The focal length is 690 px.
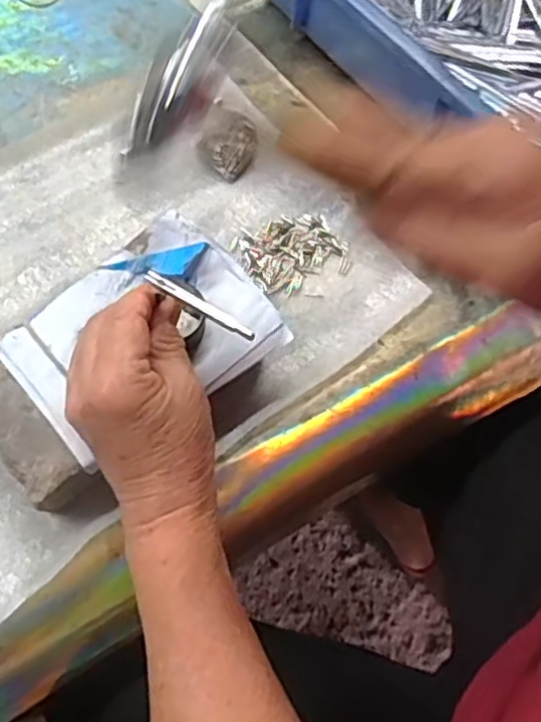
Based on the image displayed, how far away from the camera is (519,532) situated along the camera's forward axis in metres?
0.513

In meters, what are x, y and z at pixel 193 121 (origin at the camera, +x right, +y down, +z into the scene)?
(-0.056, -0.171, 0.474)

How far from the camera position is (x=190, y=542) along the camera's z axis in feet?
1.018

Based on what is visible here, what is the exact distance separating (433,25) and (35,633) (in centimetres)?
48.9

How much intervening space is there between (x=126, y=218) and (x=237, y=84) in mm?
151

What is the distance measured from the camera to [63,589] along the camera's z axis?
371 mm

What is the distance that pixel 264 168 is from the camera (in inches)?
19.09

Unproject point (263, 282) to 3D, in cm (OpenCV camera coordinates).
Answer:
(-0.6, -5.3, 45.2)

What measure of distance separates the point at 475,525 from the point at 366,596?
0.416 meters

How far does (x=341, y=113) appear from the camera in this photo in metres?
0.510

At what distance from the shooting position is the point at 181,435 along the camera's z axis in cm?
31.2

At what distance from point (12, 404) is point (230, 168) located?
22.6 cm

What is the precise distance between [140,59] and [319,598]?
2.176ft

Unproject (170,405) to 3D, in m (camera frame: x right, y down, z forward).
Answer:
(-0.046, 0.019, 0.313)

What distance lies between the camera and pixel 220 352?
0.382 m

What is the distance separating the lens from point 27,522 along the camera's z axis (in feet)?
1.217

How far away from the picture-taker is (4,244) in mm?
423
